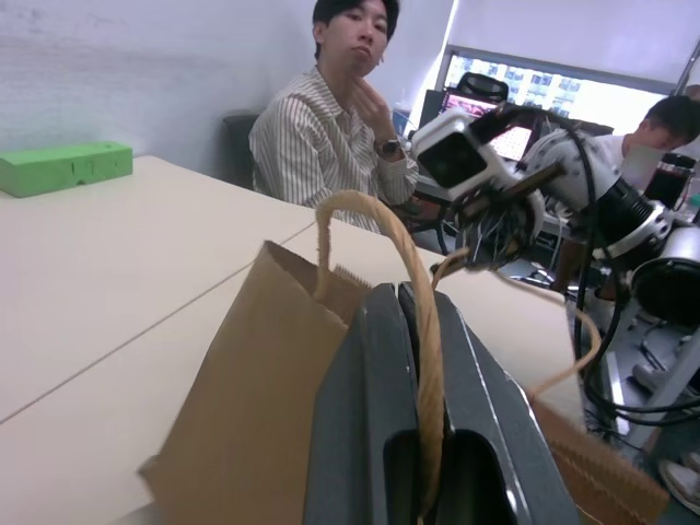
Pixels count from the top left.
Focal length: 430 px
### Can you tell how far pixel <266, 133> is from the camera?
109.5 cm

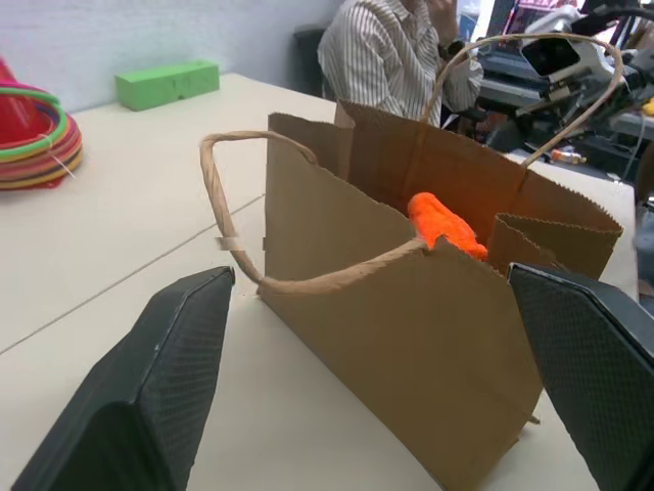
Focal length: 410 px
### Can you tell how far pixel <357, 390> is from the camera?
27.1 cm

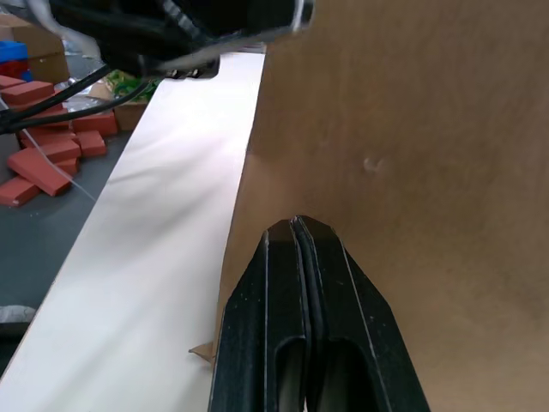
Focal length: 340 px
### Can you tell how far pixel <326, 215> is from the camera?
9.6 cm

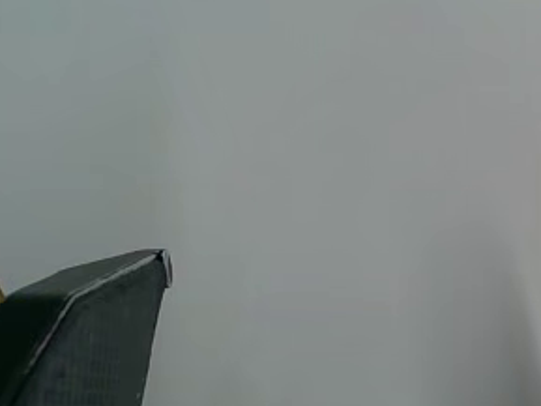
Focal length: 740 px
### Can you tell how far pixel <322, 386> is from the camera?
13.7 cm

